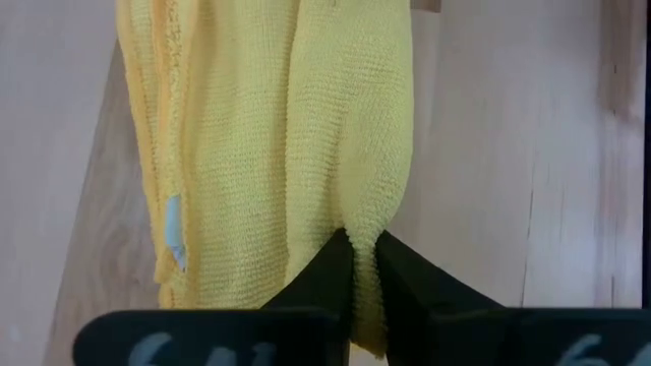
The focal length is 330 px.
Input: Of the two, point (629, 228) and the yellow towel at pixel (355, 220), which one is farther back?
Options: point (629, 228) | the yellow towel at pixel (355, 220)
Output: point (629, 228)
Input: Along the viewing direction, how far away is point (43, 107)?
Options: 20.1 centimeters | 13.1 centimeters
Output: 13.1 centimeters
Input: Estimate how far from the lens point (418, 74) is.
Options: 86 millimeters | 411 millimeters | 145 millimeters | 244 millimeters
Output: 145 millimeters
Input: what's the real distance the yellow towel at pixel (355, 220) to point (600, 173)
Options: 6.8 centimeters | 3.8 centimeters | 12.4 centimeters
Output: 12.4 centimeters
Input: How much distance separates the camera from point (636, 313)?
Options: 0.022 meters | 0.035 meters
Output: 0.035 meters
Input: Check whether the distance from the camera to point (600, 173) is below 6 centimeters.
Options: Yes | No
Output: No
